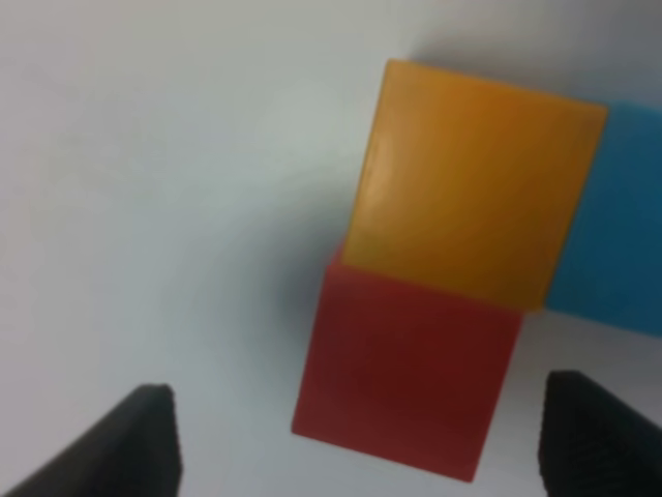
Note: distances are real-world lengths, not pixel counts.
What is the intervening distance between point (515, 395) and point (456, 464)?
0.153 feet

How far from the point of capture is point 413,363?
12.8 cm

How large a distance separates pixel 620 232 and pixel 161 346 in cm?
12.5

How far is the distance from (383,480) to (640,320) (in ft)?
0.300

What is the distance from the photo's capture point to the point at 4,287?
0.185 meters

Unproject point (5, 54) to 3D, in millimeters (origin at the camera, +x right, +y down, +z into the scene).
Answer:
(-86, -51, 168)

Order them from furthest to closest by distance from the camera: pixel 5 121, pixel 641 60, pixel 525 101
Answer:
pixel 5 121 > pixel 641 60 > pixel 525 101

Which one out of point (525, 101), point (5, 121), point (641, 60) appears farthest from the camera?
point (5, 121)

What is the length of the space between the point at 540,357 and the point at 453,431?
0.049m

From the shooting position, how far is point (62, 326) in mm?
185

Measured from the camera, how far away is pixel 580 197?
0.116 m

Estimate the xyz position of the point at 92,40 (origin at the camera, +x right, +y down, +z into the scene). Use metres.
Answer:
(-0.062, -0.053, 0.164)

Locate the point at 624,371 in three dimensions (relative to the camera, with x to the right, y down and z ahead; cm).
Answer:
(7.6, 3.2, 16.5)

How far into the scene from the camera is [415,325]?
0.414 ft

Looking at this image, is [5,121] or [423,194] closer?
[423,194]

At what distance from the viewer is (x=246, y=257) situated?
173 millimetres

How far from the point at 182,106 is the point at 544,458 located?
119mm

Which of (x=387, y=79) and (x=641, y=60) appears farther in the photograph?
(x=641, y=60)

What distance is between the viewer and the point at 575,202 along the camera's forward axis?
0.380ft

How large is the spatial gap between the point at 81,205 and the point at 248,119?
5.4 cm

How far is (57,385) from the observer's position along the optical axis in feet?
0.626

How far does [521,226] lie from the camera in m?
0.118
